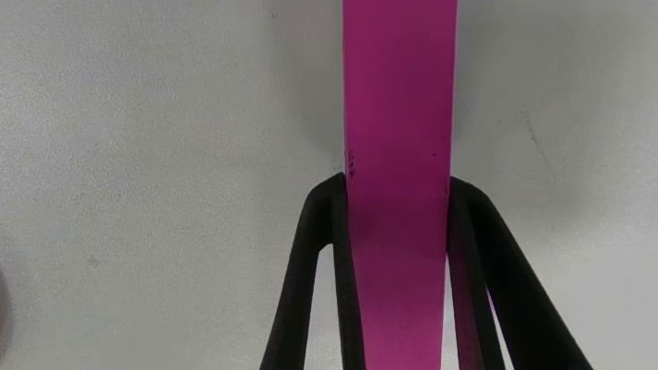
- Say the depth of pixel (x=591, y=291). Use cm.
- 14.5 centimeters
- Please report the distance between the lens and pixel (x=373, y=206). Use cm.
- 11.2 centimeters
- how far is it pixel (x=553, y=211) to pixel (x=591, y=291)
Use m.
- 0.026 meters
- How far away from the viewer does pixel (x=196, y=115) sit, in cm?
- 12.7 centimeters
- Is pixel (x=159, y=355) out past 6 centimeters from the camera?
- yes
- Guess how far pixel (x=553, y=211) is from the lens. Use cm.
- 13.6 centimeters
